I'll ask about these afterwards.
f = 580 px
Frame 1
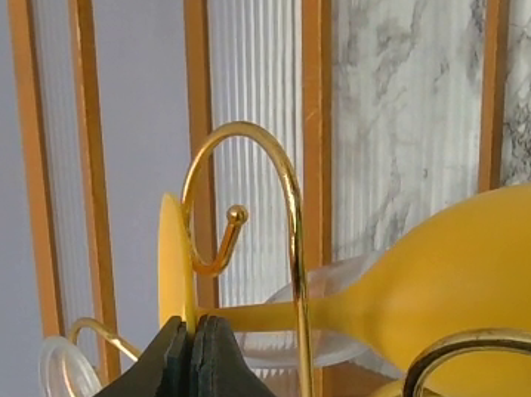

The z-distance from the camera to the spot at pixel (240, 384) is 9 cm.
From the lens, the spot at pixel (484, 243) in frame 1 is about 16 cm away.
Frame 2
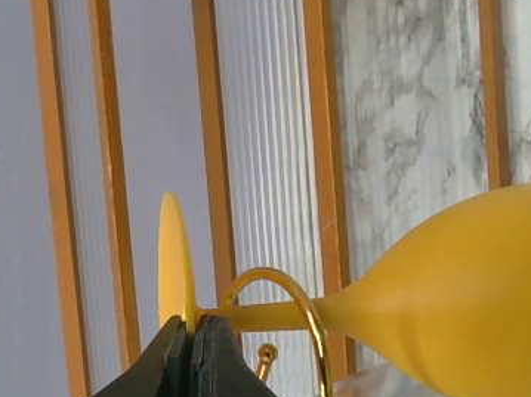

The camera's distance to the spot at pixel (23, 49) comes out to 51 cm.
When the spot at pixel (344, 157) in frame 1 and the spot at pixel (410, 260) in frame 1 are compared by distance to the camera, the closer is the spot at pixel (410, 260) in frame 1.
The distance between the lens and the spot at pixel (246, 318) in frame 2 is 16 cm.
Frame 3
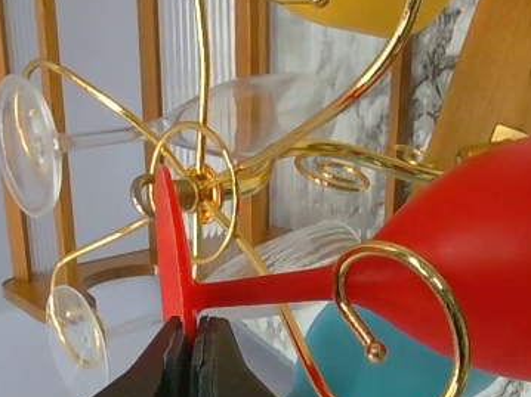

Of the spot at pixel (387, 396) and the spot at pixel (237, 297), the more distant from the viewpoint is the spot at pixel (387, 396).
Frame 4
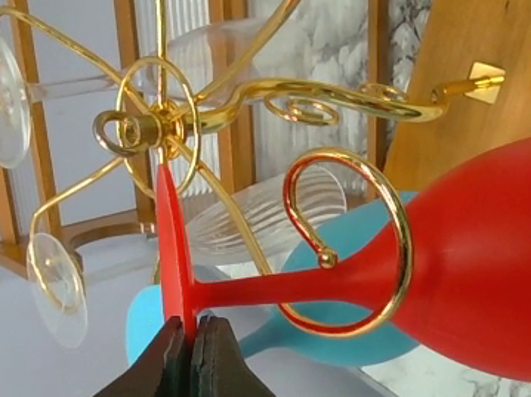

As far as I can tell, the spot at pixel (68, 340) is 28 cm from the camera.
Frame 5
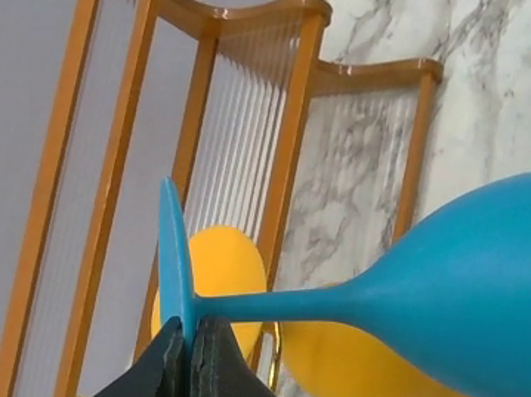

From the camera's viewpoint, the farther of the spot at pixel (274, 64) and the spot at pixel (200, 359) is the spot at pixel (274, 64).
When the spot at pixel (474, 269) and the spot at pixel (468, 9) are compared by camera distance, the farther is the spot at pixel (468, 9).
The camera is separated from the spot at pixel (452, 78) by 58 cm.
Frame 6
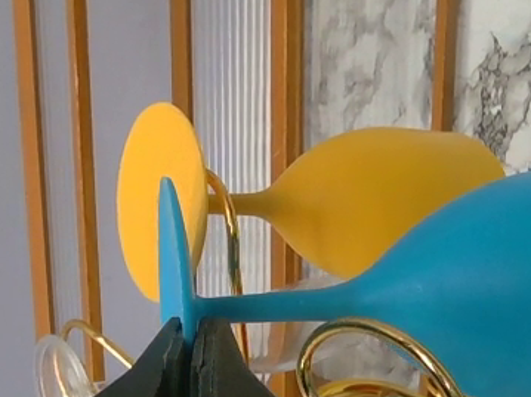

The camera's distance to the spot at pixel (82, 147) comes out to 36 cm.
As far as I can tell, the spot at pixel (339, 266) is 26 cm from the camera.
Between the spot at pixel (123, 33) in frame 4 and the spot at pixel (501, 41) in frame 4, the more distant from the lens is the spot at pixel (123, 33) in frame 4.
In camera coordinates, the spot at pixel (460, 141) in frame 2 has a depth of 49 cm.
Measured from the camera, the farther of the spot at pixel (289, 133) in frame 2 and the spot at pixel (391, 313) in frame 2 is the spot at pixel (289, 133) in frame 2.
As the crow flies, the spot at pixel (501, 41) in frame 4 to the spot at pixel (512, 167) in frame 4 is 30 cm.
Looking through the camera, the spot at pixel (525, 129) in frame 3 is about 43 cm away.
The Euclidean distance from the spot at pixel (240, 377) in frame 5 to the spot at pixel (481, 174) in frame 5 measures 49 cm.
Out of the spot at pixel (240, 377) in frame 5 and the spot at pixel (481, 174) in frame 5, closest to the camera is the spot at pixel (240, 377) in frame 5.
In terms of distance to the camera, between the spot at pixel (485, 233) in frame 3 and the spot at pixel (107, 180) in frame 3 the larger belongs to the spot at pixel (107, 180) in frame 3.
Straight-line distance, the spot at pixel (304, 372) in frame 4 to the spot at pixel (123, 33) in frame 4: 40 cm.
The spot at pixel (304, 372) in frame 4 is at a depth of 65 cm.
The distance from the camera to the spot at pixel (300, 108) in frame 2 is 45 cm.
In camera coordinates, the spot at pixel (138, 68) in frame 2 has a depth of 55 cm.
